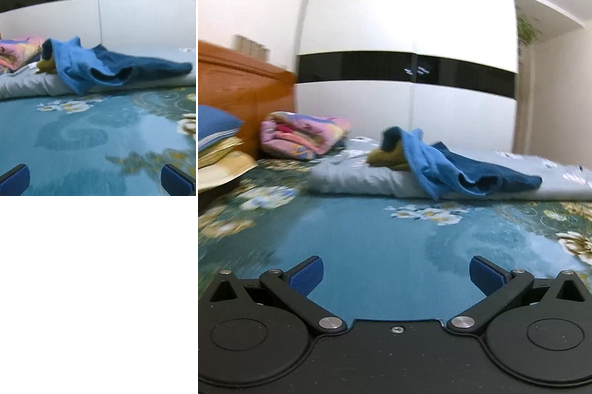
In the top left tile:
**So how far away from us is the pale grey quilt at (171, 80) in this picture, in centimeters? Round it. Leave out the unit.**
66

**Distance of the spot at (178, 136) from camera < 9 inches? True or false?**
False.

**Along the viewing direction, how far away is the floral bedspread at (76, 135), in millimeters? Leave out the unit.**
410

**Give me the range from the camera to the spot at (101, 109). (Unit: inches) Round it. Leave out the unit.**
21

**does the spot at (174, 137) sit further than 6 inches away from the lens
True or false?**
True.

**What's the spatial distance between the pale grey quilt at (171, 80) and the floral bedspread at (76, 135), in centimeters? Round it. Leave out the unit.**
41

